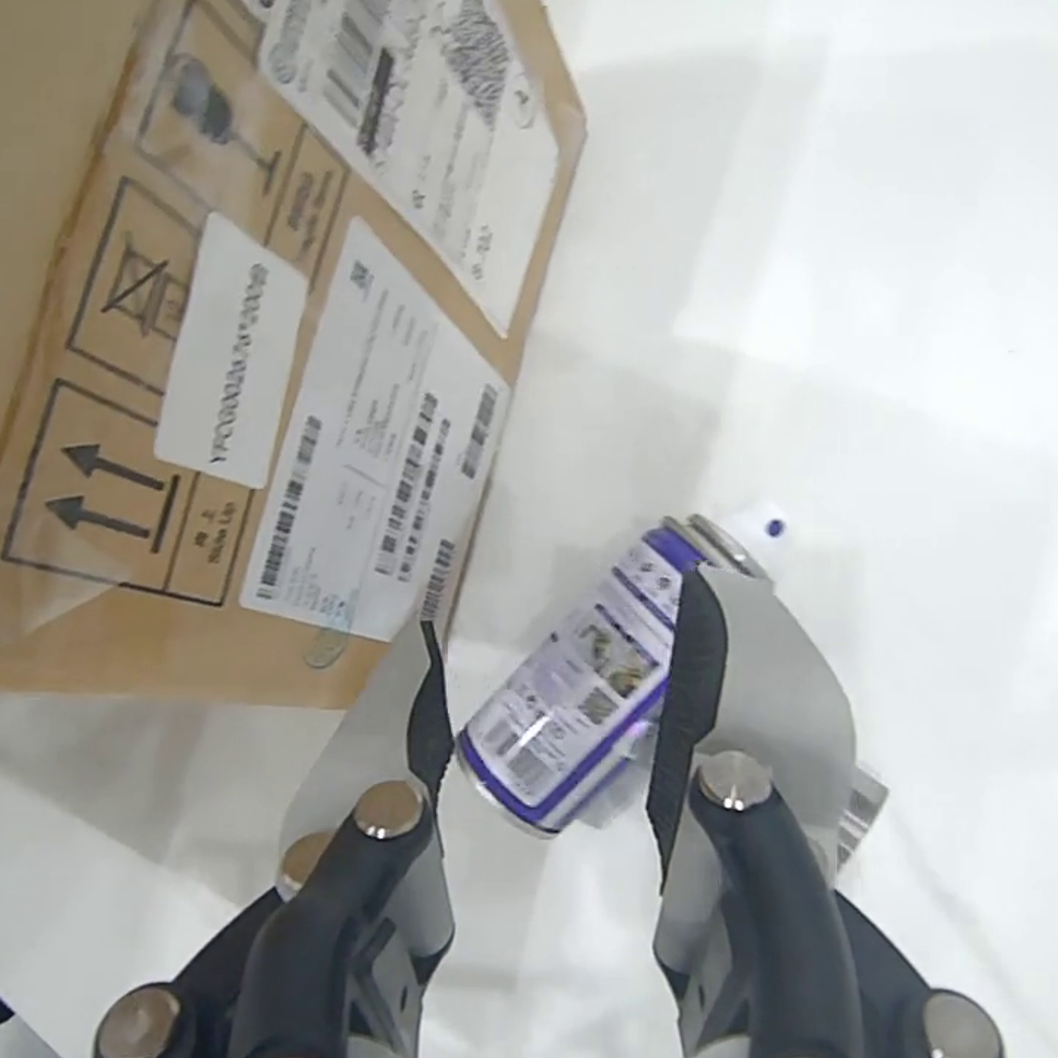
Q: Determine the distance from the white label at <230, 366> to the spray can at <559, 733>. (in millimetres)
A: approx. 119 mm
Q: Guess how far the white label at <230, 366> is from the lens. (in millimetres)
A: approx. 152 mm
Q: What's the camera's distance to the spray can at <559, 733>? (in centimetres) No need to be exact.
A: approx. 19 cm
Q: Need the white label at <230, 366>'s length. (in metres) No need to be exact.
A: approx. 0.05 m
